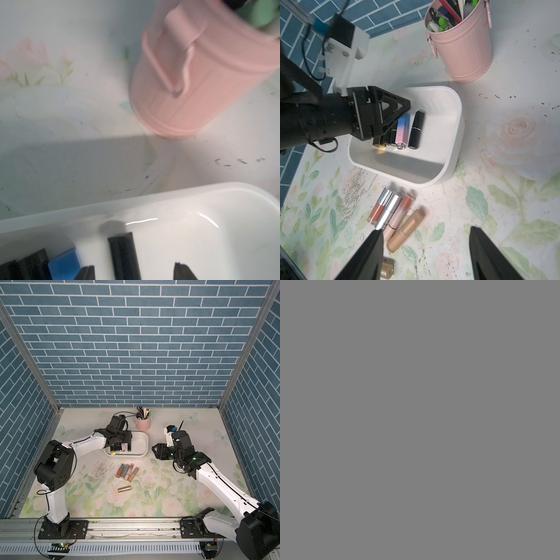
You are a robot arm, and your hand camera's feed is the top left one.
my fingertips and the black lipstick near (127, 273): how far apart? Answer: Approx. 5.9 cm
